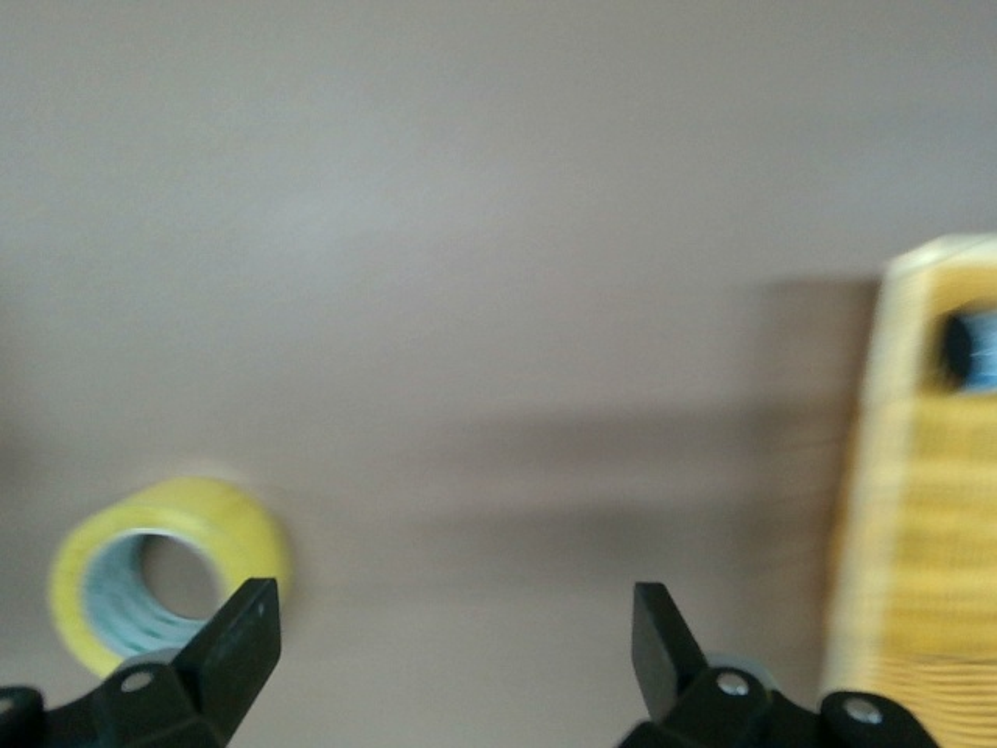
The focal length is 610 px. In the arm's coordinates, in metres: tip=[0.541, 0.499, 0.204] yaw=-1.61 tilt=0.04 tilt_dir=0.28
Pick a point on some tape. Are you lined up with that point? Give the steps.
Tape: at (109, 619)
Going straight down, the gripper lands at: (485, 446)
Gap right in the picture ≈ -0.210 m
Gap up in the picture ≈ -0.087 m
Picture right, in the arm's axes = (cos(yaw), sin(yaw)) = (cos(-1.61), sin(-1.61)) = (-0.039, -0.999)
Picture up, in the arm's axes = (-sin(yaw), cos(yaw)) = (0.999, -0.039)
Move = gap right · picture right + gap up · picture up = -0.210 · (-0.039, -0.999) + (-0.087) · (0.999, -0.039) = (-0.079, 0.213) m
Target = tip + move = (0.541, 0.499) + (-0.079, 0.213) = (0.462, 0.712) m
Length of the move = √((-0.079)² + 0.213²) = 0.227 m
Lined up (within 0.02 m)? 0.227 ≥ 0.02, so no
